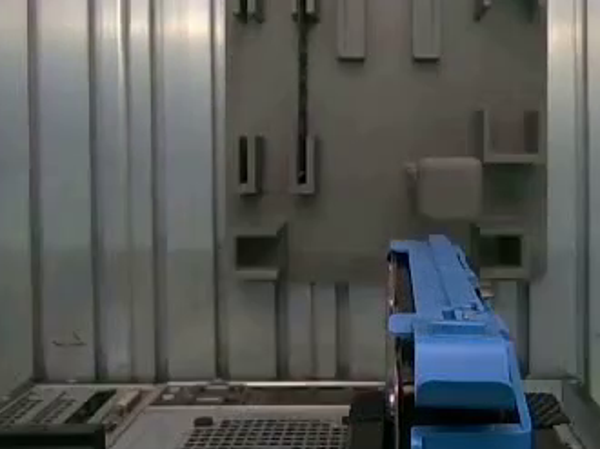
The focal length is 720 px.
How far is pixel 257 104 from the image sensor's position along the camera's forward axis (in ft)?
1.535

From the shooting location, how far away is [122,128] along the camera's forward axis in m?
0.491

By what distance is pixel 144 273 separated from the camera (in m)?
0.499

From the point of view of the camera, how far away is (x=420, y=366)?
0.134 m

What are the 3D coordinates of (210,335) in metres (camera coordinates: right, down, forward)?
(-0.057, 0.072, 0.498)

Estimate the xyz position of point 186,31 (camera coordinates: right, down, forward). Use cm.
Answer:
(-7.4, -12.7, 47.7)

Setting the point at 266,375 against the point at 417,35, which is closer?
the point at 417,35

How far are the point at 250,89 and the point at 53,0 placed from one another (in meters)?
0.143

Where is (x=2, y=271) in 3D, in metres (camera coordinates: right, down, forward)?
(-0.193, 0.029, 0.510)

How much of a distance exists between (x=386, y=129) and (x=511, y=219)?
10.0 centimetres

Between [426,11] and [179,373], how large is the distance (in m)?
0.286

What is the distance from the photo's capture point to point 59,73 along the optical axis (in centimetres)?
49.0

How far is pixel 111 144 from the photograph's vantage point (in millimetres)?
491

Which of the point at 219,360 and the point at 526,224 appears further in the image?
the point at 219,360

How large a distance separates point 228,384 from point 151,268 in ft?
0.298

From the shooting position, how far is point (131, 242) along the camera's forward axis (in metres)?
0.498

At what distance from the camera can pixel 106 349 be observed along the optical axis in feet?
1.667

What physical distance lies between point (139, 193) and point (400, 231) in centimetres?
17.4

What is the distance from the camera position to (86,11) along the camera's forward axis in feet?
1.583

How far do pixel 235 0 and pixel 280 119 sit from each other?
0.079 m

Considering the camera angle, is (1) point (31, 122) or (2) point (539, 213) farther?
(1) point (31, 122)
